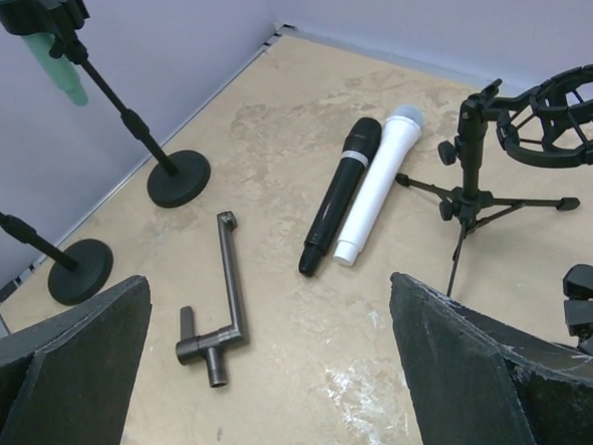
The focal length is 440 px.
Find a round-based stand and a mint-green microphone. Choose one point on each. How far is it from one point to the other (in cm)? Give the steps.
Round-based stand: at (72, 285), depth ≈ 64.4 cm
Mint-green microphone: at (60, 69), depth ≈ 52.7 cm
Difference across the image ≈ 28.0 cm
Depth difference = 64.4 - 52.7 = 11.7 cm
Straight-line distance = √(difference across the image² + depth difference²) = √(28.0² + 11.7²) = 30.3 cm
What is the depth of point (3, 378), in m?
0.07
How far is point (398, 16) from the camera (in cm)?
65.7
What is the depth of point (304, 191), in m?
0.61
